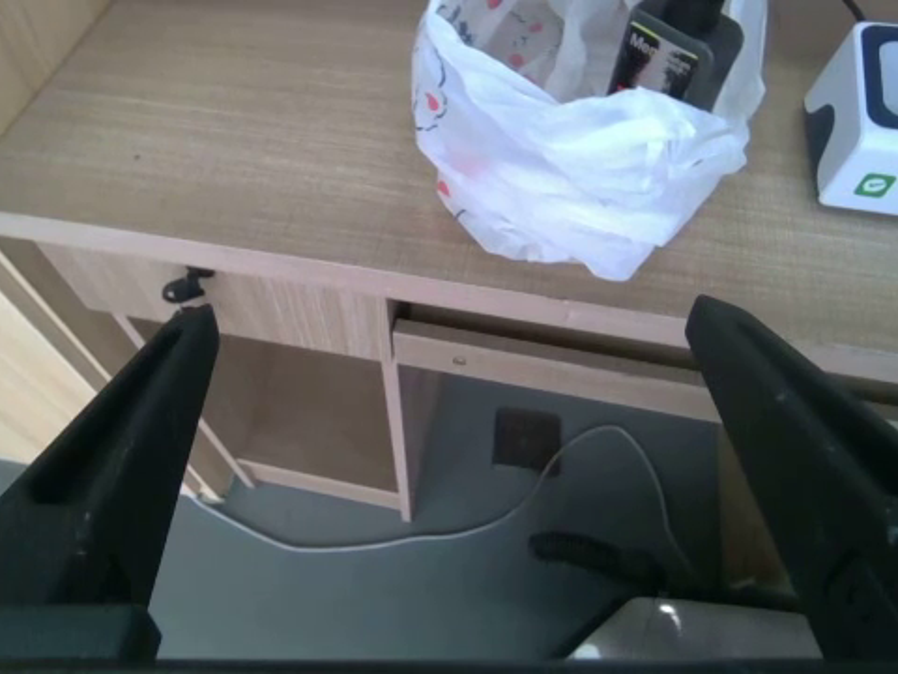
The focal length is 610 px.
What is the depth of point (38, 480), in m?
0.084
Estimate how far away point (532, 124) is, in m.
0.274
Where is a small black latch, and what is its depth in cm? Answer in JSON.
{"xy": [182, 289], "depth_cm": 45.9}
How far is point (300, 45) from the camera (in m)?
0.524
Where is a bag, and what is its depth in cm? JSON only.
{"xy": [582, 169], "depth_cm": 28.3}
